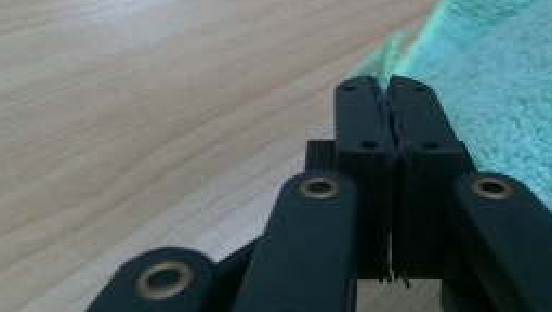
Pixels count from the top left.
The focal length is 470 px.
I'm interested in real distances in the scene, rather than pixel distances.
The segment joining the spot at (217, 94) and the spot at (167, 202) has a length of 49 mm.
Along the optical axis, the spot at (94, 228) is offset behind the spot at (351, 180) by 82 mm.
When the spot at (167, 202) and the spot at (217, 94) are compared by distance to the camera, the closer is the spot at (167, 202).
Relative to the camera, the spot at (250, 131) sits at a depth of 182 mm.
The spot at (178, 172) has a depth from the camera of 171 mm.
The range from the camera to the spot at (254, 144) is 178 mm.
